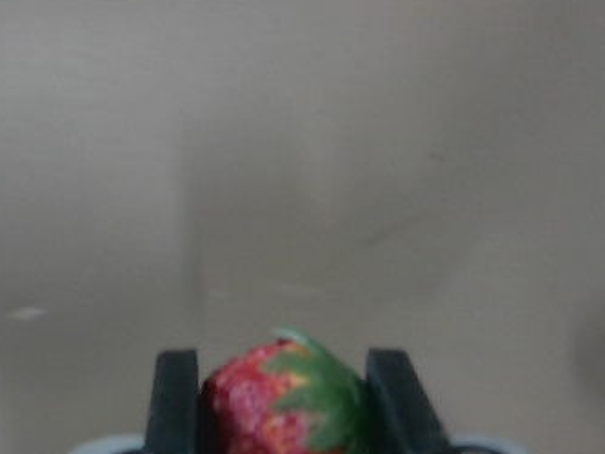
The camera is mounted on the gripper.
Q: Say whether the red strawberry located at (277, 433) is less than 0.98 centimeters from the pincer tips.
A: Nope
